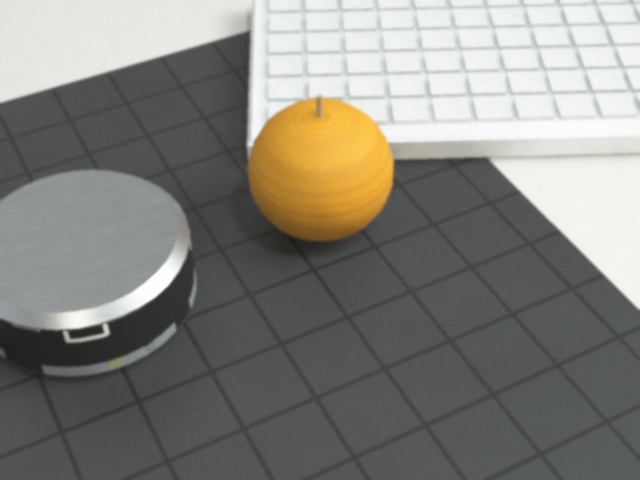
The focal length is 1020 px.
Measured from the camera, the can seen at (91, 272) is 14.6 inches away.
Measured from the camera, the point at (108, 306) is 14.1 inches away.
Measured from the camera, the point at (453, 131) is 18.1 inches away.
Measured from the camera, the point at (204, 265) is 16.6 inches away.
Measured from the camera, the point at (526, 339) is 15.4 inches away.
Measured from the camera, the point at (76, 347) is 14.3 inches away.
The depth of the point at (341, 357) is 15.2 inches.
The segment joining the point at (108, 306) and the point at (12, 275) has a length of 1.6 inches.
